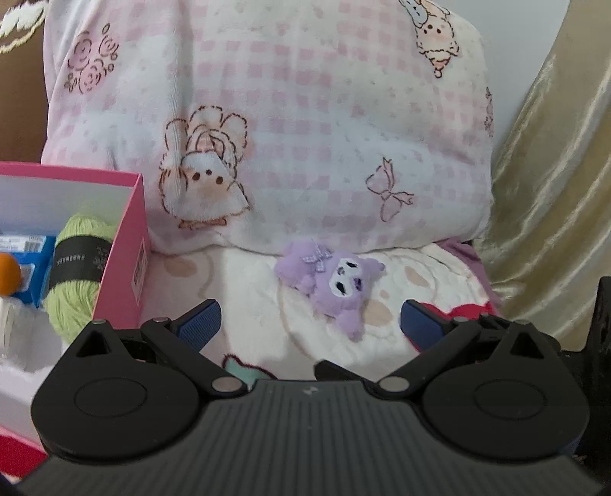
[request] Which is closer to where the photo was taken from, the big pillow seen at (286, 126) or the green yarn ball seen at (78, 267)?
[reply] the green yarn ball
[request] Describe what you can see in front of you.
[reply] Beyond your black gripper, a small purple plush toy lies on patterned cream fabric in front of a pink and white pillow, with a pink-edged box of items on the left and a shiny gold curtain on the right.
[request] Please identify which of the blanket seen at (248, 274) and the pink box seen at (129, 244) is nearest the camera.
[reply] the pink box
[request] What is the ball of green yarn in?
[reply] The green yarn is in the pink-edged box on the left.
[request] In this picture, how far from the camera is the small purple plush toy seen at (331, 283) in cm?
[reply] 27.2 centimeters
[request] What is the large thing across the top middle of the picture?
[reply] It is a pink and white checked pillow with cartoon animals on it.
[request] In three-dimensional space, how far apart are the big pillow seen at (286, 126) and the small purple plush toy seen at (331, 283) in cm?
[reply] 16.4 centimeters
